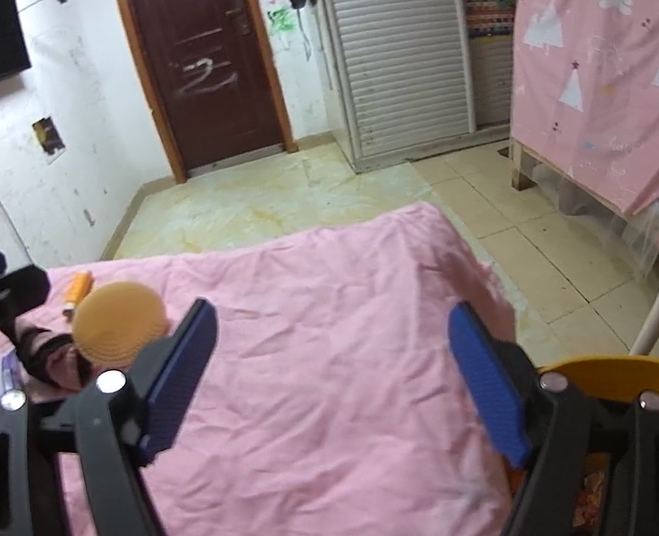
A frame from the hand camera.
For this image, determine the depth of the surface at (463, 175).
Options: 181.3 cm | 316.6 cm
181.3 cm
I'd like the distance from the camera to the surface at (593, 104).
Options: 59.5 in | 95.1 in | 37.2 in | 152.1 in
37.2 in
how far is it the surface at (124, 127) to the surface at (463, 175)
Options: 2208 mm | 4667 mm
2208 mm
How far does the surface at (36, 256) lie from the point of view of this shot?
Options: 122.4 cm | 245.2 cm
122.4 cm
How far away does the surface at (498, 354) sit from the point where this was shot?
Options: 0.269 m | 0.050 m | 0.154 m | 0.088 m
0.088 m
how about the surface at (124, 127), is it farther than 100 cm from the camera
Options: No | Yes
Yes
